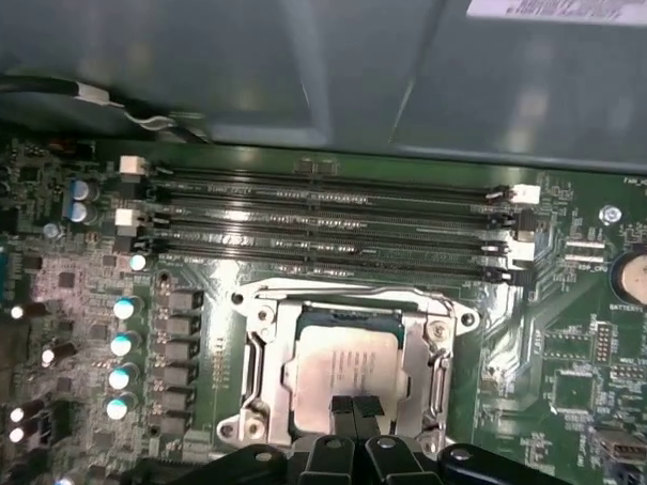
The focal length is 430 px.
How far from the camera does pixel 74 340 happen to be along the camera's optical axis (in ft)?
0.60

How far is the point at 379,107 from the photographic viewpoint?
12.3 cm

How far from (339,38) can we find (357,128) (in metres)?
0.06

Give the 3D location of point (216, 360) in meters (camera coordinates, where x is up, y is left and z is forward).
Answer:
(-0.050, 0.045, 0.177)

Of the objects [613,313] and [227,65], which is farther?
[613,313]

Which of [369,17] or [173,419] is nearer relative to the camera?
[369,17]

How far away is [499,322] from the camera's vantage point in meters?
0.17

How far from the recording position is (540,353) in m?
0.17

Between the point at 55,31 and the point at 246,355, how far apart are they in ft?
0.41

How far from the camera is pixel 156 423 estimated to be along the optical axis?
0.18 metres

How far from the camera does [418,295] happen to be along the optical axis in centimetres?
17.0

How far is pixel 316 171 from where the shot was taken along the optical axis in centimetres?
17.4

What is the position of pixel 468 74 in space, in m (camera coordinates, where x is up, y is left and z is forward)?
(0.038, -0.033, 0.095)

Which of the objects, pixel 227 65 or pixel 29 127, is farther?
pixel 29 127

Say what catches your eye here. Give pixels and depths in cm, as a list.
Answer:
- cpu (338, 366): 16.7 cm

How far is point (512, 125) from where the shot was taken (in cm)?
12.9

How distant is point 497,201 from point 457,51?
92 millimetres

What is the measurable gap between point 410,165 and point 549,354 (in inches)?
3.76
